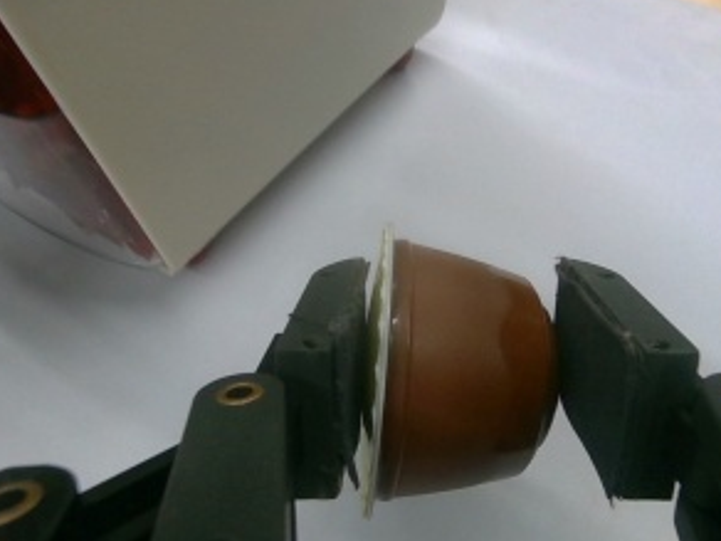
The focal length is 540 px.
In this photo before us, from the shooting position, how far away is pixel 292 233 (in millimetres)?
194

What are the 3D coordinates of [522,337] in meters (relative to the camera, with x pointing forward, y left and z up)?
(0.088, -0.027, -0.011)

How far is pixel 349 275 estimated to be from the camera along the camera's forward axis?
95 mm

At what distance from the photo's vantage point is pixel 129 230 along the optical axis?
0.489 feet

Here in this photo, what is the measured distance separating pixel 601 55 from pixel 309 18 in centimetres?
15.1

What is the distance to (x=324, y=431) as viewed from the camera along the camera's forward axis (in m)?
0.075

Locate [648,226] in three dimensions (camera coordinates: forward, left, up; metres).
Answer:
(0.189, -0.106, 0.016)

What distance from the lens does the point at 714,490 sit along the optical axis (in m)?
0.062

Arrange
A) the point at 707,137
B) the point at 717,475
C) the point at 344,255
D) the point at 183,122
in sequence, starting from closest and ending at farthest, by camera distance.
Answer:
the point at 717,475 < the point at 183,122 < the point at 344,255 < the point at 707,137

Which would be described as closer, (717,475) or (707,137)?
(717,475)

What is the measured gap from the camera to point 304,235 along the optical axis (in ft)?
0.633

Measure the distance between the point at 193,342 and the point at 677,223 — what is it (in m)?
0.175

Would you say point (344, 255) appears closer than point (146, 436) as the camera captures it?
No

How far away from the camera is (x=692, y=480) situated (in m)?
0.066

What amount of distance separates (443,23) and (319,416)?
229 millimetres

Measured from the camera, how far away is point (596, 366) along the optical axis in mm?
78

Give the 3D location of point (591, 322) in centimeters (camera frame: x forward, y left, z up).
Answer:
(8.0, -3.6, -0.8)

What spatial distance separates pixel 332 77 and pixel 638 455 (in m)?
0.151

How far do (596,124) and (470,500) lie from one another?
6.21 inches

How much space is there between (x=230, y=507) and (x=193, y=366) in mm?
125

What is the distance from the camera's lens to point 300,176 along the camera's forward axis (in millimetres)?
207

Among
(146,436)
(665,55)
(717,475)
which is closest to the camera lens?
(717,475)

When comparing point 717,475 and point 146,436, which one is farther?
point 146,436
